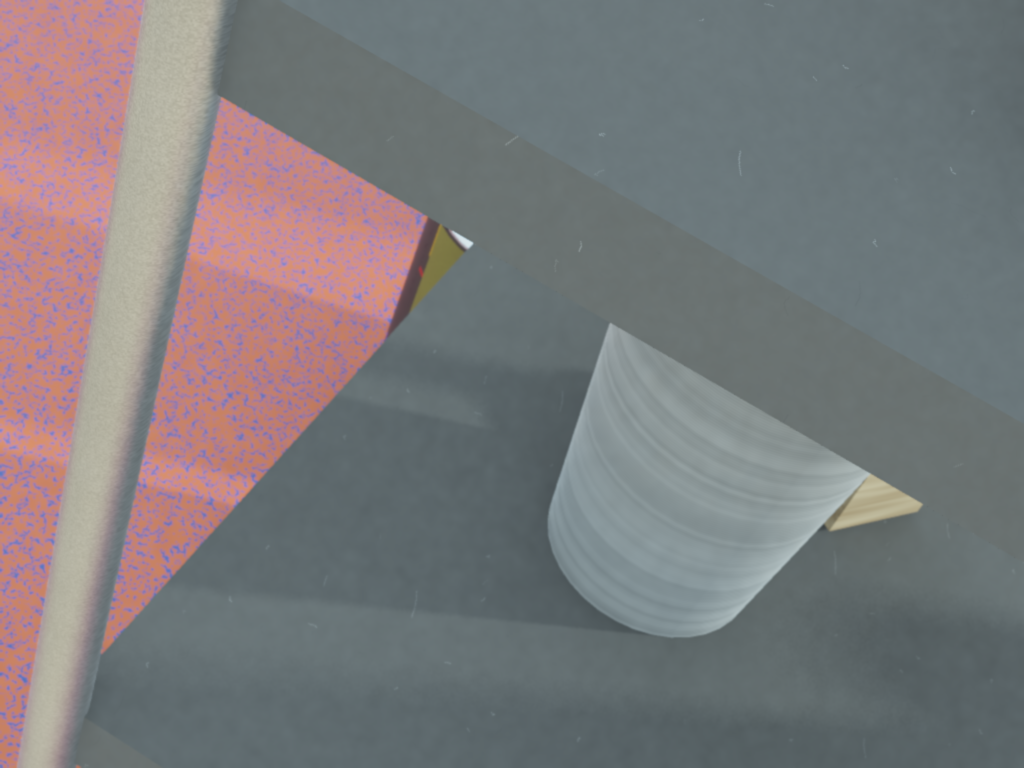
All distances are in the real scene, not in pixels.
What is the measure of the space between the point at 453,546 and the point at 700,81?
178 mm

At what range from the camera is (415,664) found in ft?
1.124

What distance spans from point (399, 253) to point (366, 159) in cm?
51.1

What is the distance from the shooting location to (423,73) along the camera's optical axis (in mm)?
193

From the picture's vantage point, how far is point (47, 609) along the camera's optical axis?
286mm

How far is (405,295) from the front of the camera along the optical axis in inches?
23.12

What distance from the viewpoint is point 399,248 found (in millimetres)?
714

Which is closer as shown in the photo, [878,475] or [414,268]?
[878,475]

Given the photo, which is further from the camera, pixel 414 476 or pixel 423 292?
pixel 423 292

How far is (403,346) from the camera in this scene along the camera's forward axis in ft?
1.329

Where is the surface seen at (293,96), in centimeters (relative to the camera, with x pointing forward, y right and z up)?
(20.2, -2.7, 3.6)

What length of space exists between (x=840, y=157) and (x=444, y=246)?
35.2 cm

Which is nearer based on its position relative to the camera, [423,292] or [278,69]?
[278,69]

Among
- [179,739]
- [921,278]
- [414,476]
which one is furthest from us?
[414,476]

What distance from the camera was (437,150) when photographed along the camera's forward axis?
0.645ft

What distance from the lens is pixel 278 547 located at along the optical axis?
0.352 m

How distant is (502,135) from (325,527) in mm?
184

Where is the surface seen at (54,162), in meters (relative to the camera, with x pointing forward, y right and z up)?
(0.686, -0.192, 0.093)

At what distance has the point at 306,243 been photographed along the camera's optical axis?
0.698 metres

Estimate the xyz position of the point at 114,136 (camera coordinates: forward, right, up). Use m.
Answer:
(0.708, -0.172, 0.107)

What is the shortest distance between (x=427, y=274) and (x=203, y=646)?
0.839 ft

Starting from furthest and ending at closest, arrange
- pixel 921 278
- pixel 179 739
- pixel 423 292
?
pixel 423 292 > pixel 179 739 > pixel 921 278

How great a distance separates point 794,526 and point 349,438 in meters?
0.107
